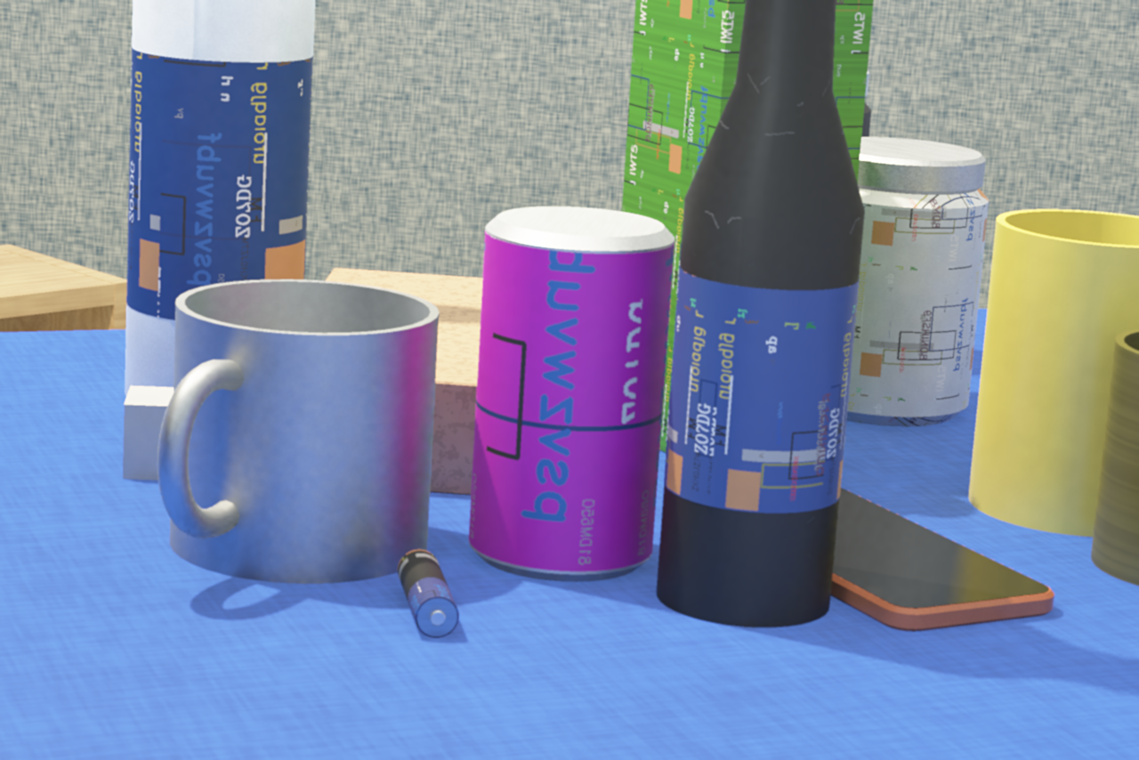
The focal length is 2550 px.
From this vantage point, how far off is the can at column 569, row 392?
Roughly 86.6 centimetres from the viewpoint.
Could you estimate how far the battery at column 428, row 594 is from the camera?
82.0 centimetres.
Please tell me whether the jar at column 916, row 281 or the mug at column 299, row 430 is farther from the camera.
The jar lies farther out.
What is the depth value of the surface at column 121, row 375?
Close to 113.6 centimetres.
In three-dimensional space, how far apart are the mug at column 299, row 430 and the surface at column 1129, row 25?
324.4 centimetres or so.
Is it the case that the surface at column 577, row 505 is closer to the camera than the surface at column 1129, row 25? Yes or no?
yes
